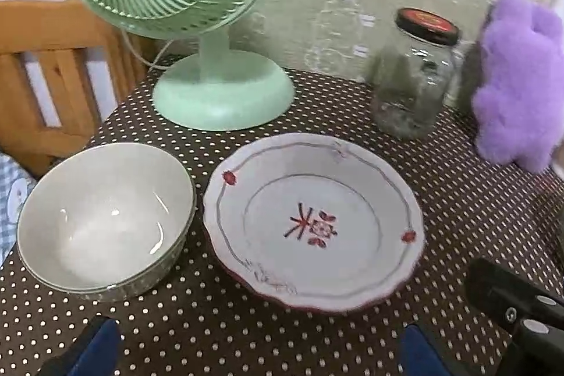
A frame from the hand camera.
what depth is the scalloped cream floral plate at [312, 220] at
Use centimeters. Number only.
29.7
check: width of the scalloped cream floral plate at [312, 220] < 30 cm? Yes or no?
Yes
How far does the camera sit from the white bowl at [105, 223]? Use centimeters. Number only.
26.1
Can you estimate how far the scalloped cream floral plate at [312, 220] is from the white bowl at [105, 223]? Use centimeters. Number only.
16.8
